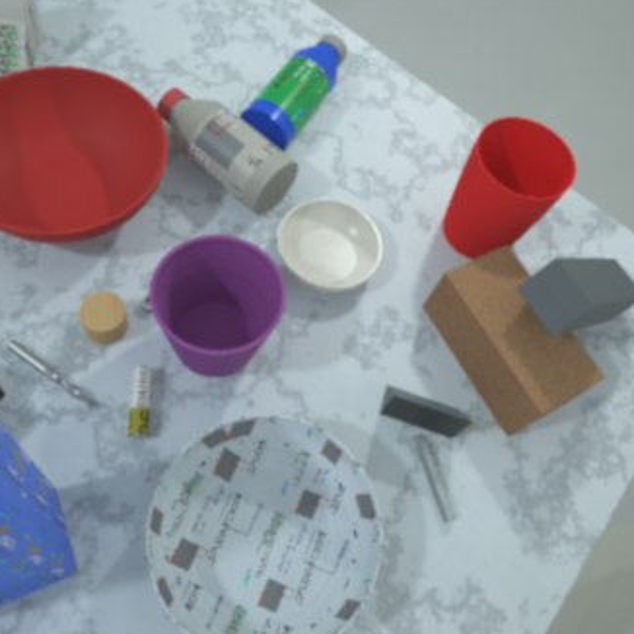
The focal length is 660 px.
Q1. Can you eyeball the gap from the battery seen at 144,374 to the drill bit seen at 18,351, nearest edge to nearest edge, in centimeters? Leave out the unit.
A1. 2.3

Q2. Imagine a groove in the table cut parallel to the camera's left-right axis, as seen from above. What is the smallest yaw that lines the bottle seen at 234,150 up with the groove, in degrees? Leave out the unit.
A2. 40

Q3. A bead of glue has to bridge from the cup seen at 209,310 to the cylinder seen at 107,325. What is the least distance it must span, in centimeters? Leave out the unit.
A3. 3.0

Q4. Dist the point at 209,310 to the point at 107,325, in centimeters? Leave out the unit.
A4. 8.0

